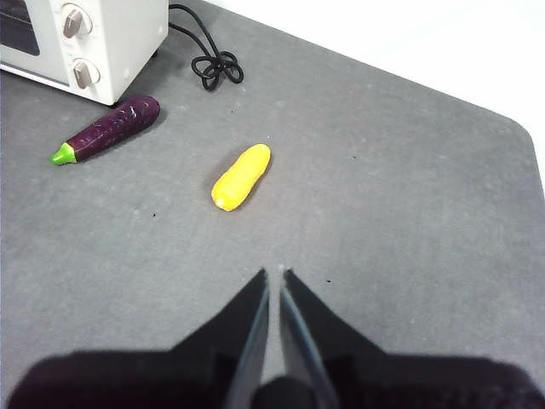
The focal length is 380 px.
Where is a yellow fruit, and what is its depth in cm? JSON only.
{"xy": [235, 183], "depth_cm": 51.3}
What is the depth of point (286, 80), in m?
0.726
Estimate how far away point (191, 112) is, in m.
0.619
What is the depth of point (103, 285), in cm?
43.5
